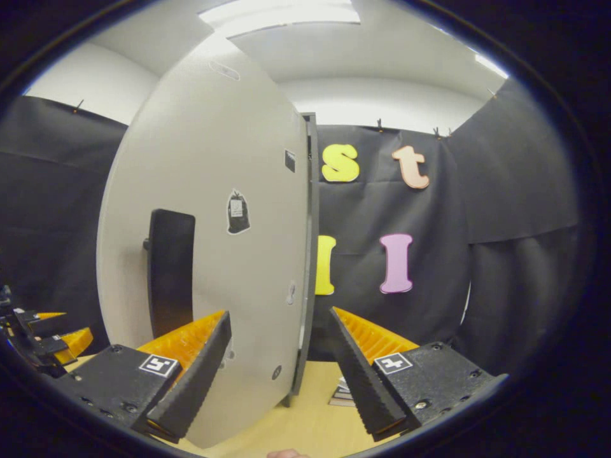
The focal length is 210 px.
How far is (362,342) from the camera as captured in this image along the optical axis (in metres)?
0.093

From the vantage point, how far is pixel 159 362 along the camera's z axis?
0.049 metres

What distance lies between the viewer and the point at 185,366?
59 mm

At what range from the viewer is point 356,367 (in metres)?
0.077

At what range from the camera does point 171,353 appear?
0.065 metres

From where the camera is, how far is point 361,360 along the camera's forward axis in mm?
75

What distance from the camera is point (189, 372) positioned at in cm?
5.6

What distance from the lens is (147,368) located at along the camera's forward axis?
1.62 inches
